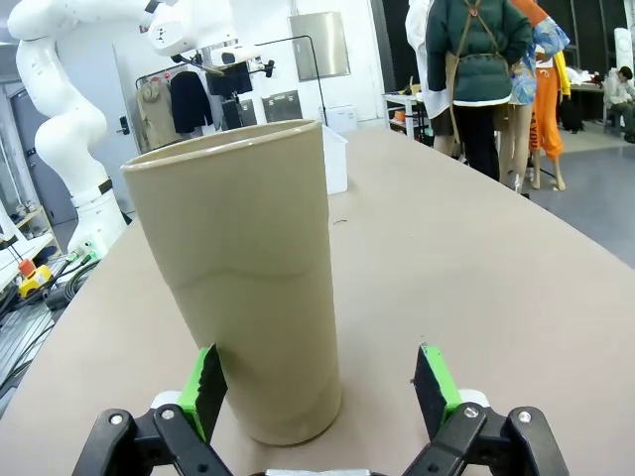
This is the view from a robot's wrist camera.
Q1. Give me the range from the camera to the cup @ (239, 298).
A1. About 12.7cm.

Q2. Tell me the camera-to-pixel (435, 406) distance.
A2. It's 10.8cm away.

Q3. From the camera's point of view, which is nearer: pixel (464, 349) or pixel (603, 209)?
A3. That's pixel (464, 349).

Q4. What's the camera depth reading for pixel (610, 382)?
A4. I'd say 16.3cm.

